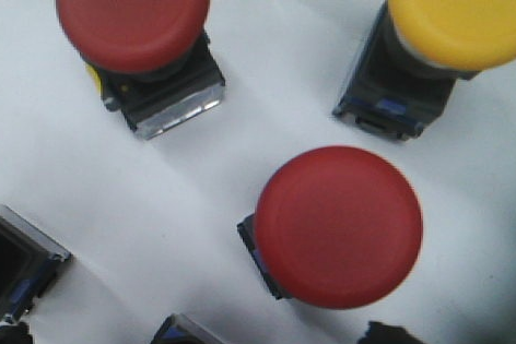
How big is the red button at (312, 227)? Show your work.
Actual span: about 3.7 cm
Edges: (254, 227), (421, 227)
Span in pixels = 421 - 254 = 167 px
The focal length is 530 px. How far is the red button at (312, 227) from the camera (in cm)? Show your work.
Depth = focal length * actual span / span in pixels = 530 * 3.7 / 167 = 11.7 cm
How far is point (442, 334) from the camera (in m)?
0.192
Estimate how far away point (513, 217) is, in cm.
19.3
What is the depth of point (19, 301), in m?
0.177
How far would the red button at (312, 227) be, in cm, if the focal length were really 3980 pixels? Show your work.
Depth = focal length * actual span / span in pixels = 3980 * 3.7 / 167 = 88.2 cm
